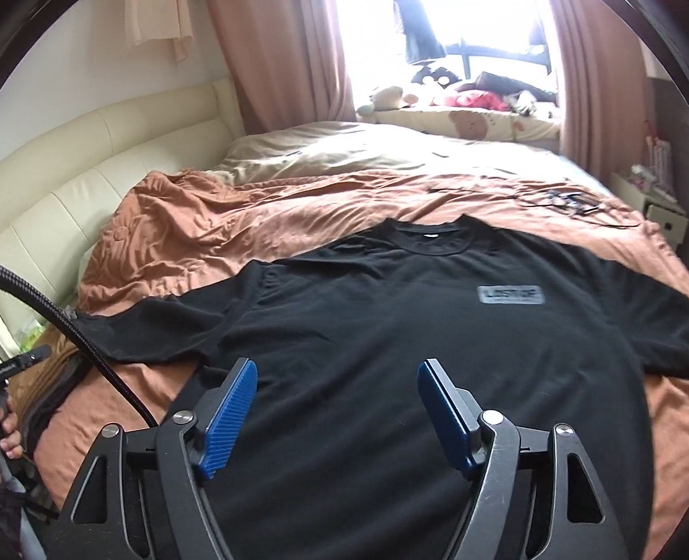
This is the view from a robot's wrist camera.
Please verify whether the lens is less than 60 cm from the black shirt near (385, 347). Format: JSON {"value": true}
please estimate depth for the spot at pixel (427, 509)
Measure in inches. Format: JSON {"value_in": 5.8}
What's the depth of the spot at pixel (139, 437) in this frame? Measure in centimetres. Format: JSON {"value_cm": 5.8}
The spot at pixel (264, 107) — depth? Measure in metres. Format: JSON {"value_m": 1.422}
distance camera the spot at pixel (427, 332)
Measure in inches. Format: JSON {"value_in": 11.6}
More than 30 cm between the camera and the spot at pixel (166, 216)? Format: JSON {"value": true}
